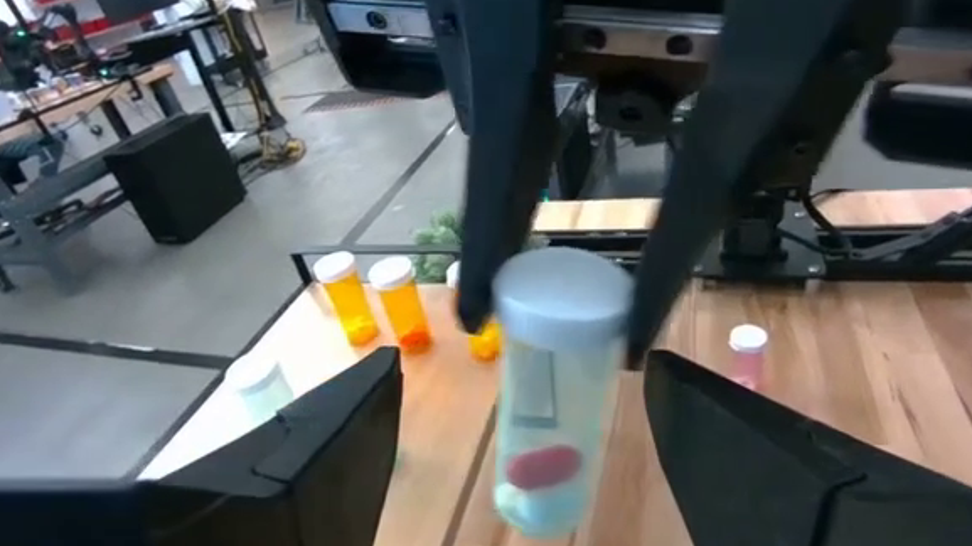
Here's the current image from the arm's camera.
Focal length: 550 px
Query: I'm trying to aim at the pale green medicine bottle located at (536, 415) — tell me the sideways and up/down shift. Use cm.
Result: right 0.1 cm, down 1.4 cm
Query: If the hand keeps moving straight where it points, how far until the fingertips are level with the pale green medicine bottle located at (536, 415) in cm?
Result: 0.7 cm
